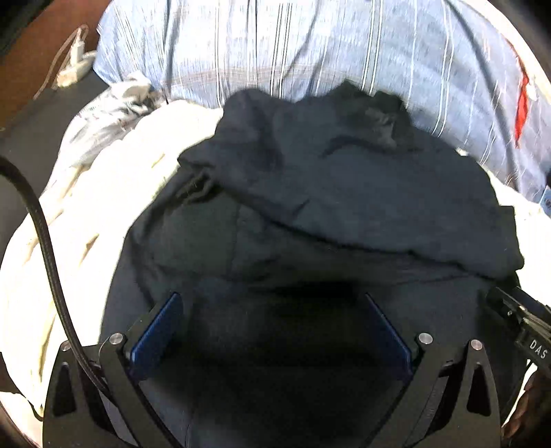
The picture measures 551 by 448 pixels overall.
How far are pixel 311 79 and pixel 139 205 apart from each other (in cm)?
29.5

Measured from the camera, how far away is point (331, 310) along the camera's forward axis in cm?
12.6

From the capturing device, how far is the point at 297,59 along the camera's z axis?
24.4 centimetres

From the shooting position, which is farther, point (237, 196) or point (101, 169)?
point (101, 169)

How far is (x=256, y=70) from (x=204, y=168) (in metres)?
0.22

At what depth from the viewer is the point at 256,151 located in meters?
0.17

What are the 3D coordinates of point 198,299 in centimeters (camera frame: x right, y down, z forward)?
(-4.6, 4.4, 12.6)

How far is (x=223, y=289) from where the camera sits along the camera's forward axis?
131mm

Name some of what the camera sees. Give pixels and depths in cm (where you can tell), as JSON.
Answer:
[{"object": "white power strip", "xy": [74, 69]}, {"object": "dark navy garment", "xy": [344, 193], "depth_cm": 16.5}, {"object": "grey crumpled cloth", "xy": [114, 107], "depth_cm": 24.3}, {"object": "blue striped pillow", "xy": [310, 52], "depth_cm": 23.3}, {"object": "black cable", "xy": [45, 234]}, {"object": "cream sheet", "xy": [86, 214]}]

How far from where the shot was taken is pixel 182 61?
0.25 m

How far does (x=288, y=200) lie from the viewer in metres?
0.15

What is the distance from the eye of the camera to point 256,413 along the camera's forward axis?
0.278 ft

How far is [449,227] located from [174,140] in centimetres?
34.5

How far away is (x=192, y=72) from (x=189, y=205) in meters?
0.28

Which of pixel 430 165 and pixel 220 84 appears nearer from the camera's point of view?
pixel 430 165

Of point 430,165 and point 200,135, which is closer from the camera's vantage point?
point 430,165

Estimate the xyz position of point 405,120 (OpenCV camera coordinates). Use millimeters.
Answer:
(212, -174, 250)

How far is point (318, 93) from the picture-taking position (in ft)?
0.91
